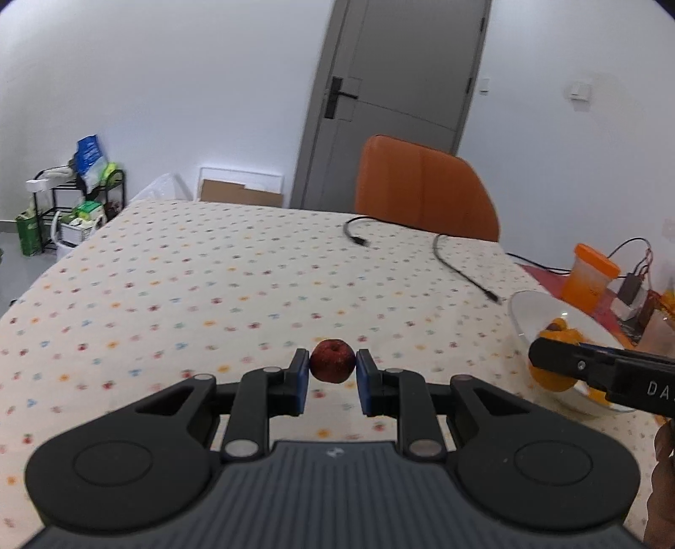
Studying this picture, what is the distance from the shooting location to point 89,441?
48 millimetres

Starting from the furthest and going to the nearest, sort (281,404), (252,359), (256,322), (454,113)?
(454,113), (256,322), (252,359), (281,404)

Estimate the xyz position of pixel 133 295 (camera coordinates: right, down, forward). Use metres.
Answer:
(-0.183, 0.012, 0.242)

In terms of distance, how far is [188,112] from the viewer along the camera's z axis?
1380mm

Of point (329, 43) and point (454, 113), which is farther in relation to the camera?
point (454, 113)

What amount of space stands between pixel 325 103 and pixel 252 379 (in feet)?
5.528

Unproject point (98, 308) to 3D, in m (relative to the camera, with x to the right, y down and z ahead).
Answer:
(-0.205, 0.022, 0.214)

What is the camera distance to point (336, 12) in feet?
3.936

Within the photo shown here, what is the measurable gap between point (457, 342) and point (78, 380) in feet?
1.060

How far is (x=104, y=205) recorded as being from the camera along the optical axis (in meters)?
1.319

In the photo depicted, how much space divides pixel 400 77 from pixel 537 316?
1.605 metres

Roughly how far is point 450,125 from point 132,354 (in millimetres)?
1904

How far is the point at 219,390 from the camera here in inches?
3.66

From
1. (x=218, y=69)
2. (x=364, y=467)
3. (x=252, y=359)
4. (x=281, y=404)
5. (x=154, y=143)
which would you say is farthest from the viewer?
(x=154, y=143)

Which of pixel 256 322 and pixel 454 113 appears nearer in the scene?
pixel 256 322

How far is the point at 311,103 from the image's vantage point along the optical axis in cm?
145.8

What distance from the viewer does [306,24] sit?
1229mm

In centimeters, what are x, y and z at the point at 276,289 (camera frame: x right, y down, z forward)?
(-5.9, 0.6, 30.7)

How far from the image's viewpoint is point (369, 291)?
0.339 metres

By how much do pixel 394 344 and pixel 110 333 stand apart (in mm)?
238

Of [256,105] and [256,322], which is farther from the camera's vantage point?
[256,105]

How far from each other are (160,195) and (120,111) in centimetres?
64.1

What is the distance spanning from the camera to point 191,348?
0.211 m
